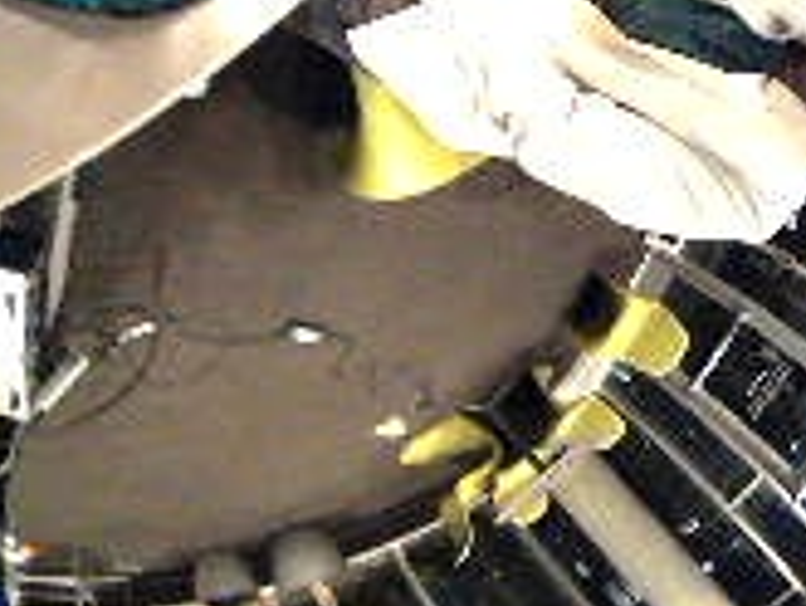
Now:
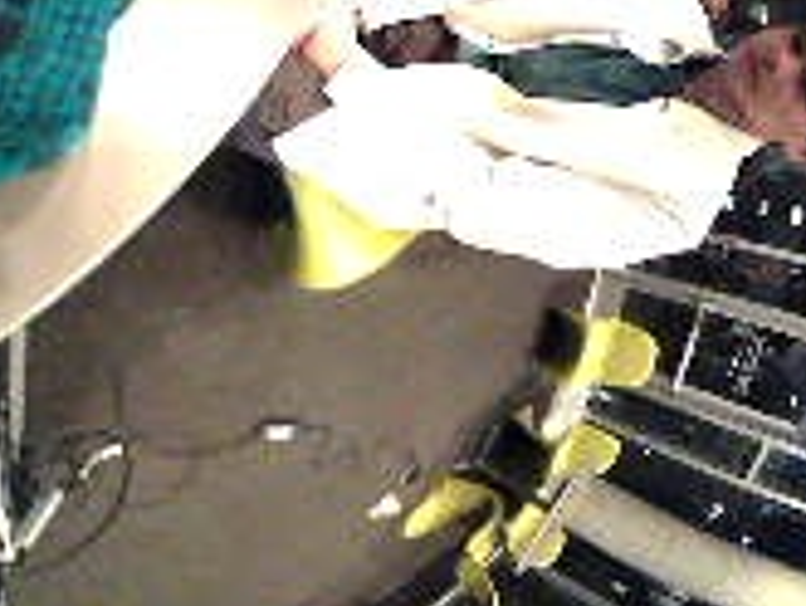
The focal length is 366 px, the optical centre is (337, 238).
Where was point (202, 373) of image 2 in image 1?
[242, 265]
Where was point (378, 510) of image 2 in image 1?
[383, 430]
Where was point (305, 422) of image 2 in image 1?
[332, 330]
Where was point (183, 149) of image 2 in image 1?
[257, 5]
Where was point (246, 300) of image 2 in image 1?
[298, 199]
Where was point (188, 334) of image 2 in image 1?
[235, 224]
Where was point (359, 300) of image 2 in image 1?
[408, 220]
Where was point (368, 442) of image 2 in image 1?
[388, 362]
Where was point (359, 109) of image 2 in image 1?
[444, 13]
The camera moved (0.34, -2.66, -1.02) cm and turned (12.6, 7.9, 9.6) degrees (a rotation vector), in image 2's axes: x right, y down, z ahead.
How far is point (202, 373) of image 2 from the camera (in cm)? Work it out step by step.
Match in image 1: (242, 265)
Lens distortion: too large to triangulate
Estimated depth ≈ 104.5 cm
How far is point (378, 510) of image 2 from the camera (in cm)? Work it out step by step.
Match in image 1: (383, 430)
Lens distortion: too large to triangulate
Estimated depth ≈ 169.1 cm
